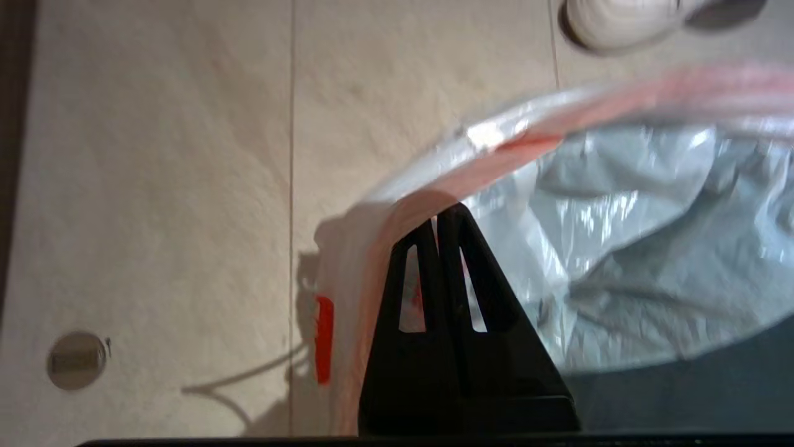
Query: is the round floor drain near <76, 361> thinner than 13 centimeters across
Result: Yes.
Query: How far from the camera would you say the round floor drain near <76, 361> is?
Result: 451 millimeters.
